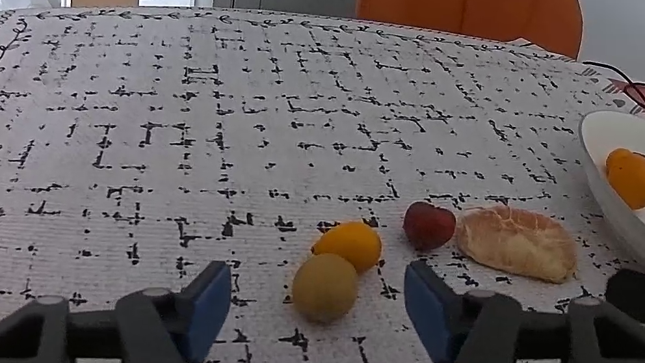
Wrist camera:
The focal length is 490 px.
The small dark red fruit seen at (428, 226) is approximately 2.5 centimeters in width.
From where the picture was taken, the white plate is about 32.6 centimeters away.
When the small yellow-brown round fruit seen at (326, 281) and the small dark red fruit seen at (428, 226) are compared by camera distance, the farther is the small dark red fruit.
